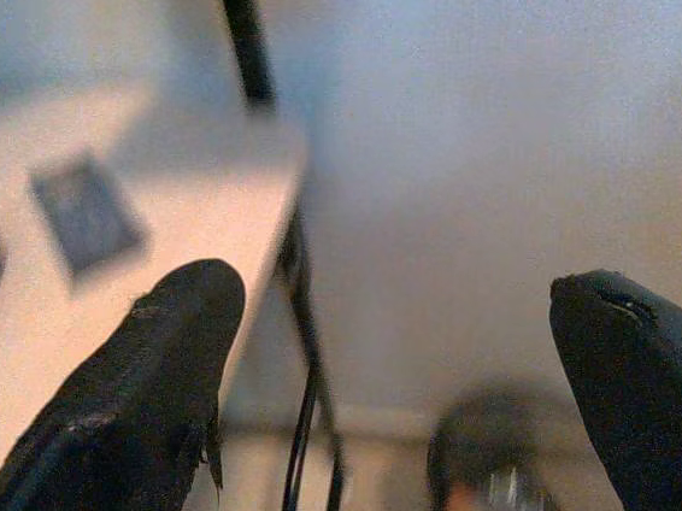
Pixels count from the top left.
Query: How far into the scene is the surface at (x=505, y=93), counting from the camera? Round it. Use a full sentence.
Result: The picture puts the surface at (x=505, y=93) at a depth of 40 centimeters.
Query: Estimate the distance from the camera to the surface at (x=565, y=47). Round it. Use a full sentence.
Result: The scene depth at the surface at (x=565, y=47) is 37 centimeters.
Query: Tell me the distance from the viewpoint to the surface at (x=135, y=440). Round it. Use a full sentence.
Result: The surface at (x=135, y=440) is at a depth of 6 centimeters.
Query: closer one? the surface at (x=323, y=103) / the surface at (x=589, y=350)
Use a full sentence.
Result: Weighing the surface at (x=323, y=103) against the surface at (x=589, y=350) for camera distance, the nearer is the surface at (x=589, y=350).
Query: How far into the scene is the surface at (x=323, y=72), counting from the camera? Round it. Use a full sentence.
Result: The camera is separated from the surface at (x=323, y=72) by 41 centimeters.
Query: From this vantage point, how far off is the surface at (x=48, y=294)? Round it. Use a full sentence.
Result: The surface at (x=48, y=294) appears at a camera distance of 23 centimeters.
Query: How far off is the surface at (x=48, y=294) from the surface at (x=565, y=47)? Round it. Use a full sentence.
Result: Taking depth into account, the surface at (x=565, y=47) and the surface at (x=48, y=294) are 38 centimeters apart.
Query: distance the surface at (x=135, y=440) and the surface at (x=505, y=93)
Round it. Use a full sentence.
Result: In the real scene, the surface at (x=135, y=440) and the surface at (x=505, y=93) are separated by 41 centimeters, point to point.
